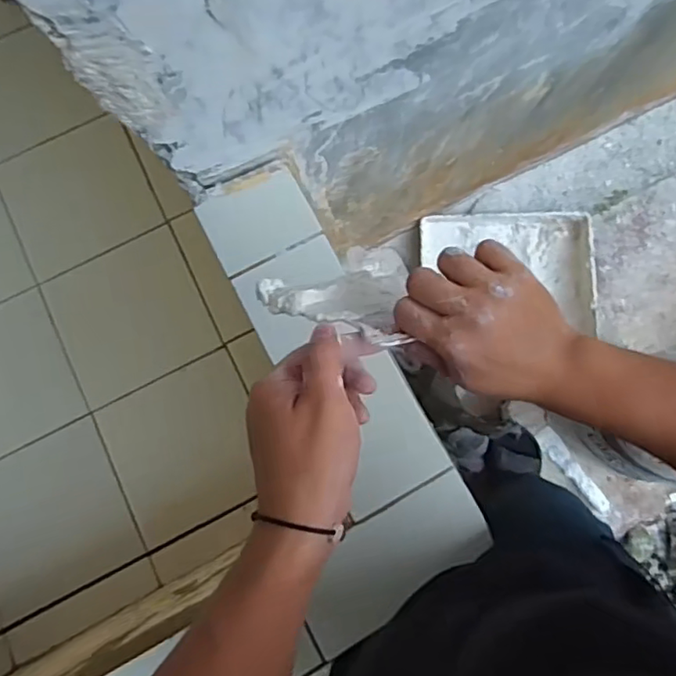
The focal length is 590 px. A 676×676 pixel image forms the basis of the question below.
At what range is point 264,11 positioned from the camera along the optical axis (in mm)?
479

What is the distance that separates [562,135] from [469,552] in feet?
2.818

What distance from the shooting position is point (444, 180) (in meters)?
1.073

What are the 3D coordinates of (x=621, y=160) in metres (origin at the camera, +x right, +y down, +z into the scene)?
(0.646, -0.406, 1.253)

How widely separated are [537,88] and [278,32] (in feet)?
1.722

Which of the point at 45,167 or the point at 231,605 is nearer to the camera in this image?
the point at 231,605

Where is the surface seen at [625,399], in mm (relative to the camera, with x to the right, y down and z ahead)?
(163, 34, 324)

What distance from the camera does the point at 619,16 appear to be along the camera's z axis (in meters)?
0.765

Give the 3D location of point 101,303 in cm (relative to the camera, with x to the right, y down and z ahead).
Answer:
(-48.8, -8.1, 131.4)

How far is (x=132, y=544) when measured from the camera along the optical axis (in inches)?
50.20

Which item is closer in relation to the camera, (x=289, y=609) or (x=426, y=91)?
(x=289, y=609)

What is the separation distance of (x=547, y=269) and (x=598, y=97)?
36.4 centimetres

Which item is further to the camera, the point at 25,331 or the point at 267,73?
the point at 25,331

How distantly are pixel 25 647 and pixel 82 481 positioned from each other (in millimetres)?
320

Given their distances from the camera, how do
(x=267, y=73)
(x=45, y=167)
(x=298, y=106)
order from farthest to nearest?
(x=45, y=167)
(x=298, y=106)
(x=267, y=73)

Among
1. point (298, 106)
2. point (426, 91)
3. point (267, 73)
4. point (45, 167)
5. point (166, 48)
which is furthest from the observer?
point (45, 167)

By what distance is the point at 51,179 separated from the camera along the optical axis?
1485 millimetres

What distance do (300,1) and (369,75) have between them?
16.4 centimetres

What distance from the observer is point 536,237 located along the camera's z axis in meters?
1.214

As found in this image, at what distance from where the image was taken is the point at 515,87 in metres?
0.833

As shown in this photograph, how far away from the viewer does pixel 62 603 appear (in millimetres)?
1295

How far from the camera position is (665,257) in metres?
1.228

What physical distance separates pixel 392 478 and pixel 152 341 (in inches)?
31.37
